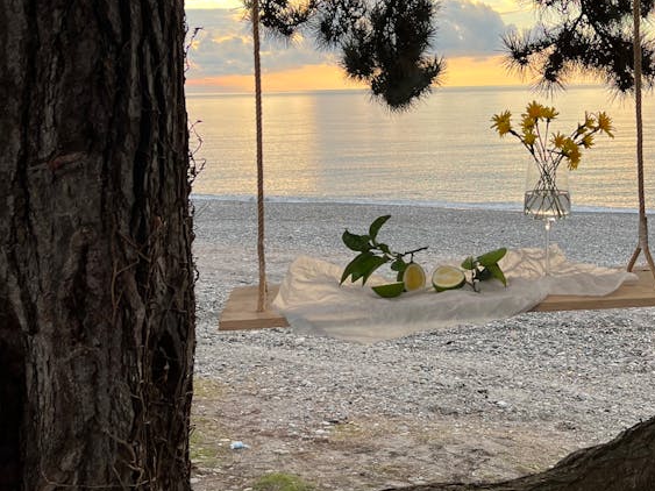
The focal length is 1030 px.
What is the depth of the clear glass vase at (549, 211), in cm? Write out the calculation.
Endpoints: (546, 152), (546, 270)
True size ≈ 26.4 cm
Size in the image = 270 − 152 = 118 px
Depth = focal length × true size / size in the image = 1030 × 26.4 / 118 = 230.4 cm
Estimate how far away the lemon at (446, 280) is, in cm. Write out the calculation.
Endpoints: (431, 279), (466, 279)
True size ≈ 7.4 cm
Size in the image = 466 − 431 = 35 px
Depth = focal length × true size / size in the image = 1030 × 7.4 / 35 = 217.8 cm
